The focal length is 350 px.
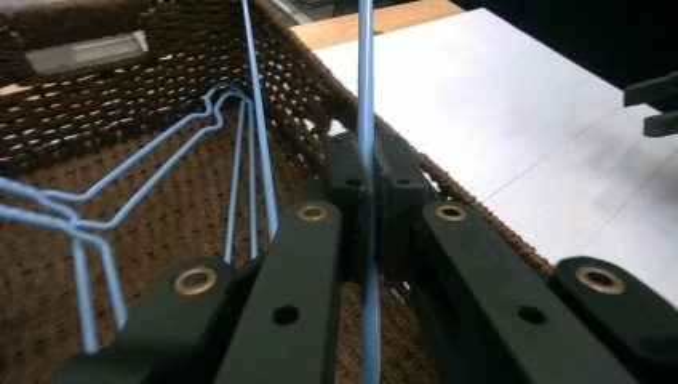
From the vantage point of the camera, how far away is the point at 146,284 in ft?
0.802

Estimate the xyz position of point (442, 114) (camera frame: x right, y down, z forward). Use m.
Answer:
(0.128, -0.097, 0.432)

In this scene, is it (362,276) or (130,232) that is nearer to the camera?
(362,276)

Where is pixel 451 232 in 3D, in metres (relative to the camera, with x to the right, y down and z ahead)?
(0.024, 0.008, 0.073)

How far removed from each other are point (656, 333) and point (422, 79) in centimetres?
46.4

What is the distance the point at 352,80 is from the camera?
444mm

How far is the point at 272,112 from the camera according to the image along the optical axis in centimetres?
33.7

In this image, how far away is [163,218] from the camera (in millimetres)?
278

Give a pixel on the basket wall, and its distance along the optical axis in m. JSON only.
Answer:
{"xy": [304, 72], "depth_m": 0.272}

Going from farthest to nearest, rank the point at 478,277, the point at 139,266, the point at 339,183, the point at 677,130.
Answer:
the point at 677,130 → the point at 139,266 → the point at 339,183 → the point at 478,277

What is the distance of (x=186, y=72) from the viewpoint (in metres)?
0.330

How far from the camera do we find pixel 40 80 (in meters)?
0.261

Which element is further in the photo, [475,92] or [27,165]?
[475,92]

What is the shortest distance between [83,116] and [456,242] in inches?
13.57

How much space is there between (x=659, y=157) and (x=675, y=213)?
0.100m

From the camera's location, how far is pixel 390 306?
0.864ft

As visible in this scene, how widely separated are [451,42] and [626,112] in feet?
0.900

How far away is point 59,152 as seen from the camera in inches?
11.76
